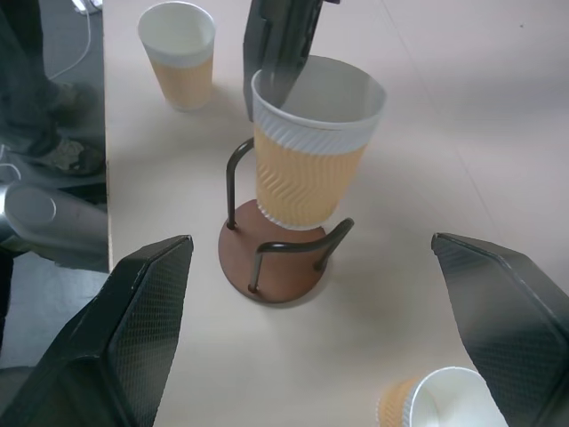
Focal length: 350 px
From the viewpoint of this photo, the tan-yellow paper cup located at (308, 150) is 17.5 cm away.
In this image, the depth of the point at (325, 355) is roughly 30.3 cm.
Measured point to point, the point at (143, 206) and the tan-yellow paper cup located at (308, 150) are 21.7 cm apart.
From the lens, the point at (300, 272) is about 32.5 cm away.
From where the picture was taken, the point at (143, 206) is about 33.5 cm away.
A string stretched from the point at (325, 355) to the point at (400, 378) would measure 6.9 cm.
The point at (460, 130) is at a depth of 43.0 cm.
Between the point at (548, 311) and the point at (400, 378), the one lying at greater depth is the point at (400, 378).
